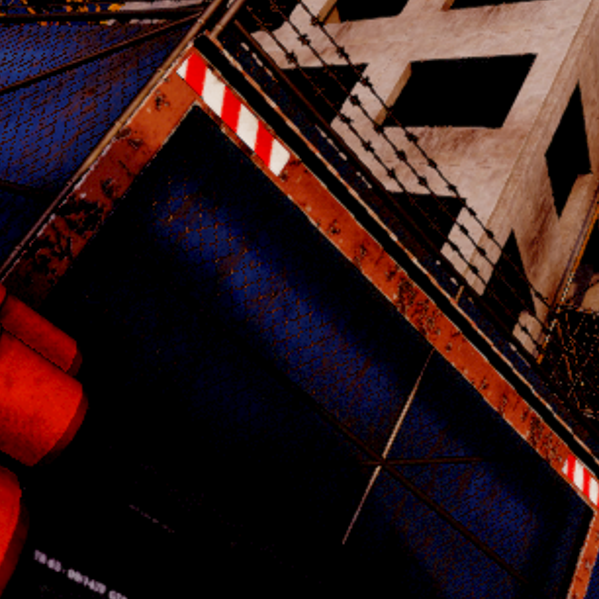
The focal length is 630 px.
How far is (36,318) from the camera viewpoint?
172 centimetres

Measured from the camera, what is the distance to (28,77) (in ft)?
9.67

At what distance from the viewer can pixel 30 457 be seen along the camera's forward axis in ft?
4.82

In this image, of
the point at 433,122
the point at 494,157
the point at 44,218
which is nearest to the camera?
the point at 44,218

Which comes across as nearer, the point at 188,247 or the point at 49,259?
the point at 49,259

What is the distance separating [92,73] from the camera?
2.87 m

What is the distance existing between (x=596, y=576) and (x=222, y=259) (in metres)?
4.32

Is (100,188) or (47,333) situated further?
(100,188)

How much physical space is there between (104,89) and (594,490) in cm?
354

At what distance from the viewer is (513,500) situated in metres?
4.11

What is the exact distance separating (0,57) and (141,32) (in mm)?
1057

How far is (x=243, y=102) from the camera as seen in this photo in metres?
2.40

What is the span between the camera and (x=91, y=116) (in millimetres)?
2690

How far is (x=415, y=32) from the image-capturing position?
613 inches

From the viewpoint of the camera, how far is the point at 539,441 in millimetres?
3635

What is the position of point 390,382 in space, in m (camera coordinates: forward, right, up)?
(3.44, 0.46, -0.43)

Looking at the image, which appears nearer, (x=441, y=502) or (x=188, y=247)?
(x=188, y=247)

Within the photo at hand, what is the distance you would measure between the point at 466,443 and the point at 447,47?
1302 cm

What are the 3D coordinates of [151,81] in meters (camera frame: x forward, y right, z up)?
(2.50, -0.62, 0.91)

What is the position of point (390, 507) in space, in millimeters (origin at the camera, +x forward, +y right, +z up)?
(3398, 447, -1067)

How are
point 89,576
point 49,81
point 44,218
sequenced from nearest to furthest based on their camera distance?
point 89,576 → point 44,218 → point 49,81

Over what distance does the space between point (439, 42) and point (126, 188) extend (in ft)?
47.8

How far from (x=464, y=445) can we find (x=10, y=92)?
3184 millimetres
